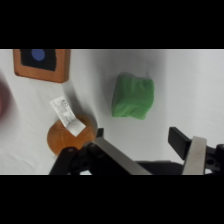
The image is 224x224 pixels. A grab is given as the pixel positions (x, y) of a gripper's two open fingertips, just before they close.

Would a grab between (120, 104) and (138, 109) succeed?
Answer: No

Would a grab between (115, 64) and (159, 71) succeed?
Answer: No

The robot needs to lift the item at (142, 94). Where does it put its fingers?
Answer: [[112, 87], [154, 93]]

